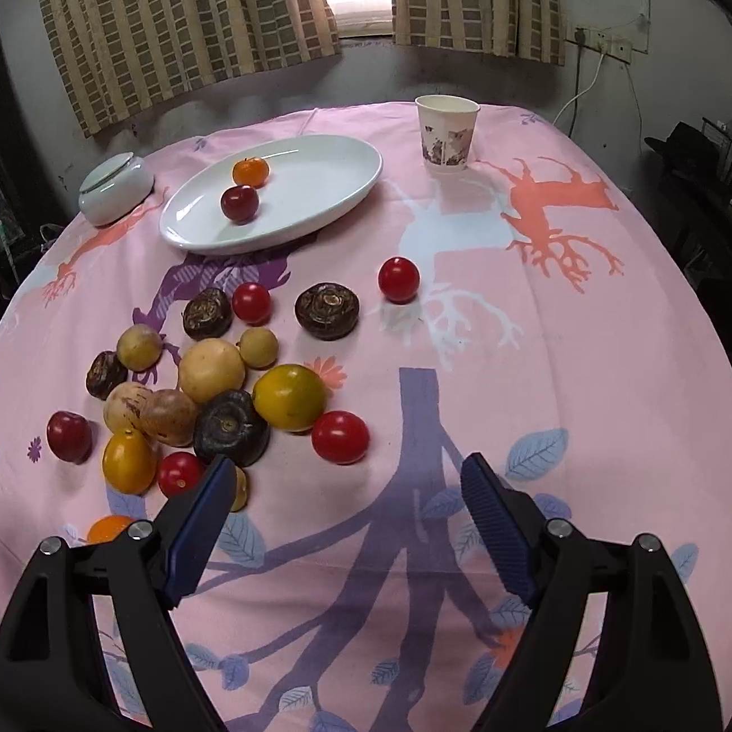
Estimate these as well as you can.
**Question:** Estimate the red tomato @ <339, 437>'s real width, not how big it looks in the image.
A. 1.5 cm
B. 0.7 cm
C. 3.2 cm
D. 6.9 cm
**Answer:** C. 3.2 cm

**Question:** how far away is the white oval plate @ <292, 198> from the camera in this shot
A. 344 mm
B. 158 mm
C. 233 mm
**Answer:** A. 344 mm

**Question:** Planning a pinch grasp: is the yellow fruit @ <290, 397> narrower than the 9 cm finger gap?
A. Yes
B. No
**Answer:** A. Yes

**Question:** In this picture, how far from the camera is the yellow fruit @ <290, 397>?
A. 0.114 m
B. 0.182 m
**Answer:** B. 0.182 m

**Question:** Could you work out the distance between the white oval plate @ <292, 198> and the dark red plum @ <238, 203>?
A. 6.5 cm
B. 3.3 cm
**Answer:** A. 6.5 cm

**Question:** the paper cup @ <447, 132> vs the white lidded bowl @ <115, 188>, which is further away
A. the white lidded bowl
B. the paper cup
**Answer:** A. the white lidded bowl

